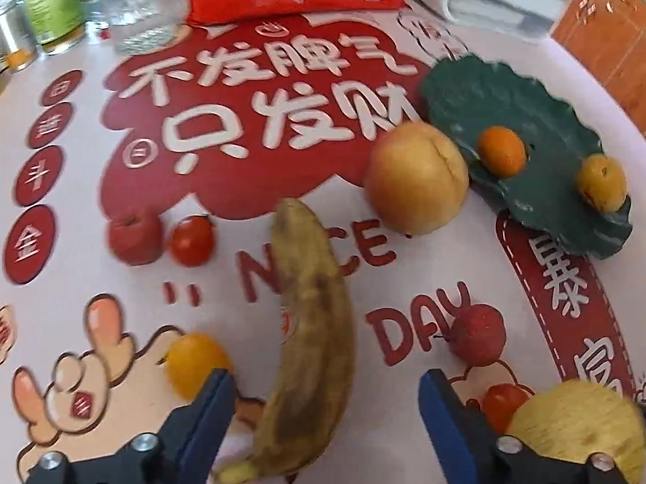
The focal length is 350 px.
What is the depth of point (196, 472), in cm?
7.4
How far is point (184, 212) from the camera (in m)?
0.199
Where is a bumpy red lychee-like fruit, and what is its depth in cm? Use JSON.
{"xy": [478, 334], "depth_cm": 16.5}
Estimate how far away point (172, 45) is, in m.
0.271
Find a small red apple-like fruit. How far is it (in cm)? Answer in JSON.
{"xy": [135, 239], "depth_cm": 16.2}
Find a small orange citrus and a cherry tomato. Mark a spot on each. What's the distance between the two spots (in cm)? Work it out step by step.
Small orange citrus: pixel (196, 362), depth: about 14.5 cm
Cherry tomato: pixel (193, 241), depth: about 17.1 cm
Offset across the image: about 5.9 cm
Depth offset = 17.1 - 14.5 = 2.6 cm
Straight-line distance = sqrt(offset across the image^2 + depth offset^2) = sqrt(5.9^2 + 2.6^2) = 6.4 cm
